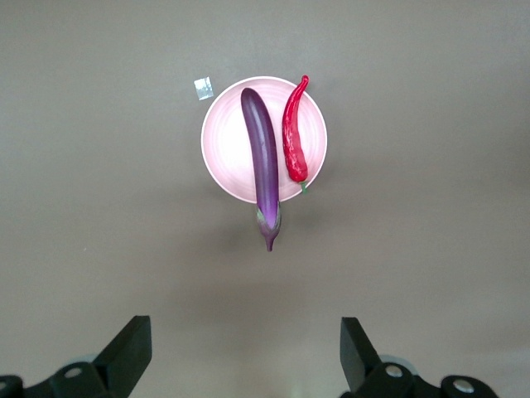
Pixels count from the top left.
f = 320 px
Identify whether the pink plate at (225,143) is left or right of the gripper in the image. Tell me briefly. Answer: To center on the pink plate at (225,143), the arm must translate left.
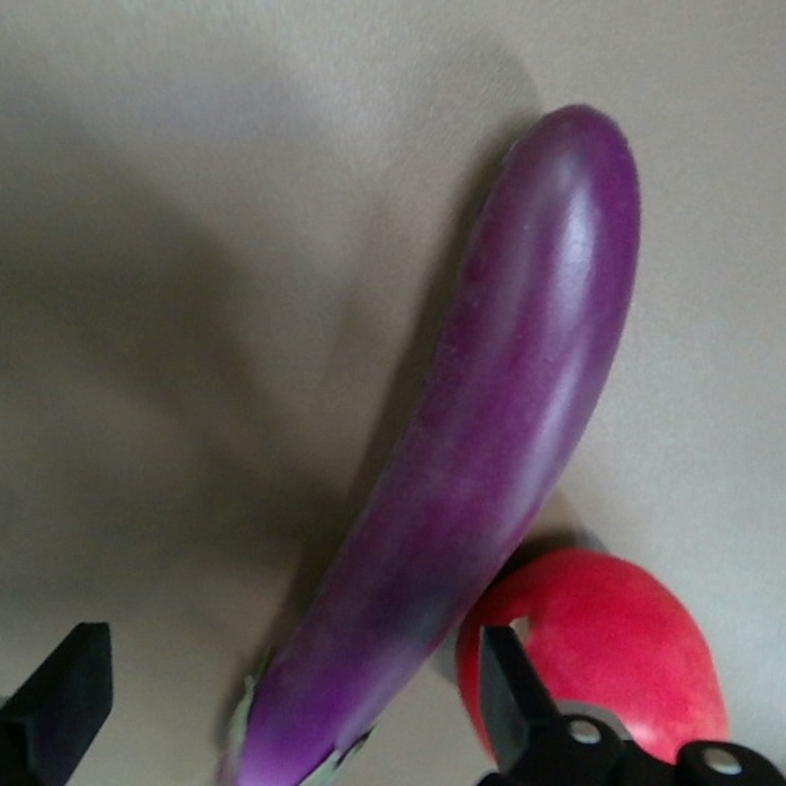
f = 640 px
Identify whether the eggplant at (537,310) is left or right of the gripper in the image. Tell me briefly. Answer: To center on the eggplant at (537,310), the arm must translate right.
